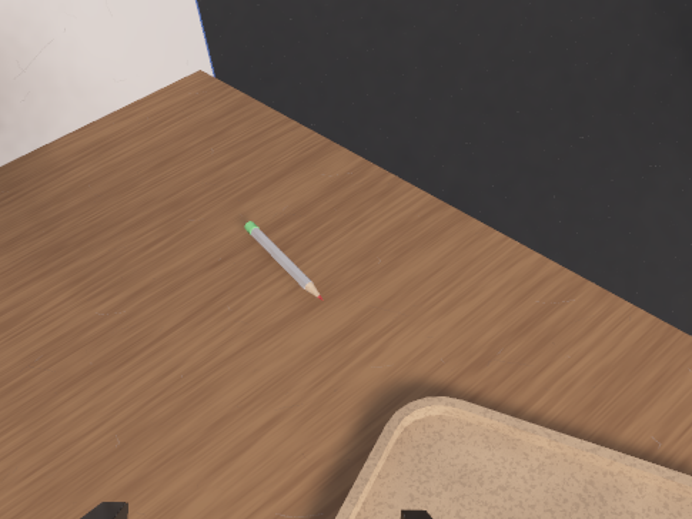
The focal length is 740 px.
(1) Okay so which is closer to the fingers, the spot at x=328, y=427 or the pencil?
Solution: the spot at x=328, y=427
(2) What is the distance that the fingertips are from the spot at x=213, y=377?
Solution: 26.2 centimeters
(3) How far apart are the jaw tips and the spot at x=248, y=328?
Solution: 28.4 centimeters
